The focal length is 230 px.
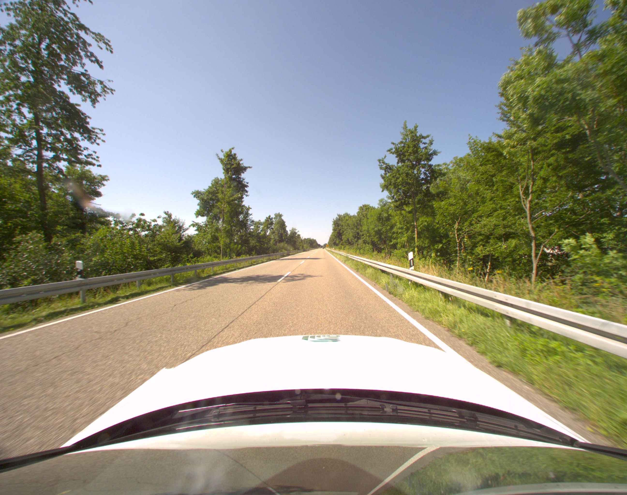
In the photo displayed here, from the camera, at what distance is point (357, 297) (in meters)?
6.95

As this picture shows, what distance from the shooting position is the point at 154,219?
63.6 feet

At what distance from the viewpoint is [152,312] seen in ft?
18.6

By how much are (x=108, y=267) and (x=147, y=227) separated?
7.55 m

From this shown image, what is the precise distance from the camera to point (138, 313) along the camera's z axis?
572 centimetres

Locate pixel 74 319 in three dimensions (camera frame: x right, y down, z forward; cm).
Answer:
(-545, 163, 526)

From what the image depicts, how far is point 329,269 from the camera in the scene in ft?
52.9

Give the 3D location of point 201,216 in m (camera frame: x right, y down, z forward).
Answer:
(-19.45, -4.91, 39.07)

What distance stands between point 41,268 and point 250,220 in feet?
152

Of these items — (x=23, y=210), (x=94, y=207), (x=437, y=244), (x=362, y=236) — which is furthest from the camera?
(x=362, y=236)

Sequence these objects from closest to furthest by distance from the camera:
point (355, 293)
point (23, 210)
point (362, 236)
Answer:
point (355, 293) → point (23, 210) → point (362, 236)

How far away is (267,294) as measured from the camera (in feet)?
25.0

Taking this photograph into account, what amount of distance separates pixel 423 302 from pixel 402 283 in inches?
69.3

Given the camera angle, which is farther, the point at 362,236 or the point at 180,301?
the point at 362,236

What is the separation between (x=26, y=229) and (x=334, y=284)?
14454mm

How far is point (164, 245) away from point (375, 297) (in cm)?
2094

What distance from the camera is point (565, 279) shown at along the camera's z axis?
5.90m

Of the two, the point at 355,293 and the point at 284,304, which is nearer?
the point at 284,304

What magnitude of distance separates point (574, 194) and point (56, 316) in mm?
16225

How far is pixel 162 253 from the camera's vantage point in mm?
20507

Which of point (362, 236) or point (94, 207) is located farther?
point (362, 236)

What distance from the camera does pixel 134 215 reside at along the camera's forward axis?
1783 centimetres

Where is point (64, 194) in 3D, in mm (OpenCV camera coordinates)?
(-25733, -5118, 23798)
